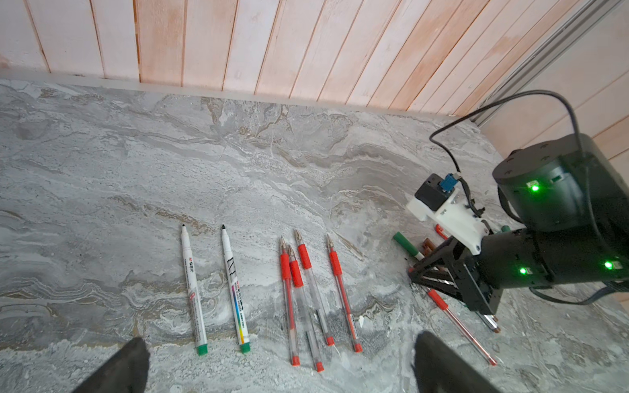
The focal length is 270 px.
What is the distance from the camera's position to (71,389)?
19.8 cm

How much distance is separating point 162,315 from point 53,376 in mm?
88

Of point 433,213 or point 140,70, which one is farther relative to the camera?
point 140,70

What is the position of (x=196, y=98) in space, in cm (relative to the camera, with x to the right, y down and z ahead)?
(-19.6, -15.1, 42.3)

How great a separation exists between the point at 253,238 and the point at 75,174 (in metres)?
0.219

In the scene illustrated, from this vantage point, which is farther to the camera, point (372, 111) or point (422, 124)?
point (422, 124)

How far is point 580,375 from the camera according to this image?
0.468 m

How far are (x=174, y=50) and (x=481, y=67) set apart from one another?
0.717 m

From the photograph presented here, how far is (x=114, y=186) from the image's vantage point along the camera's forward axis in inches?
11.54

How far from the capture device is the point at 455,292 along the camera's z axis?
366 millimetres

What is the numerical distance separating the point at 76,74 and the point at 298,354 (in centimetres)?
48.6

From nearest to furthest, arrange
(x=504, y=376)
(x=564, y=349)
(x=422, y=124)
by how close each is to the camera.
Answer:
1. (x=504, y=376)
2. (x=564, y=349)
3. (x=422, y=124)

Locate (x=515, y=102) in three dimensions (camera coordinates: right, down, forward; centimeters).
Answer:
(54.6, -24.4, 82.2)

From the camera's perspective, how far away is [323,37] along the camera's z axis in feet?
1.628

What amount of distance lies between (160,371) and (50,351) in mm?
91

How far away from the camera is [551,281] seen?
0.298 m

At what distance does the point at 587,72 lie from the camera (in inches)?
27.86

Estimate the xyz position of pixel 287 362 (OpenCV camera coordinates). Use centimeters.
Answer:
(-3.0, 16.2, 28.4)

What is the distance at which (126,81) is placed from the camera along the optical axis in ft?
1.297

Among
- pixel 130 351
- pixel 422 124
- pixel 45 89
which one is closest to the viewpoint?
pixel 130 351

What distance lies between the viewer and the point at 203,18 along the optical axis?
15.28 inches

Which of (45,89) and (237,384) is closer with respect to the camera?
(237,384)

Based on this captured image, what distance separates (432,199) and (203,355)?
0.298 m
